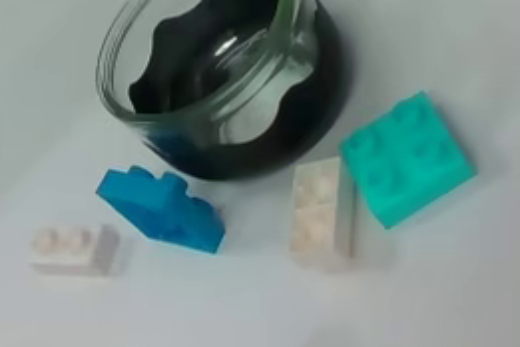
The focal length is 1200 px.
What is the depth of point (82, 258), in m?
0.423
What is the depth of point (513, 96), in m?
0.360
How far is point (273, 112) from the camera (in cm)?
37.0
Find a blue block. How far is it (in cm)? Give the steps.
Pixel: (160, 206)
Endpoints: (121, 170), (215, 252)
Size in the image = √((215 − 121)² + (252 − 170)²) = 125 px
Physical size ≈ 4.1 cm
Depth = focal length × physical size ÷ size in the image = 1200 × 4.1 ÷ 125 = 39.4 cm
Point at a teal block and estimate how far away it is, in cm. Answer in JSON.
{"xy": [409, 160], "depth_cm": 35.7}
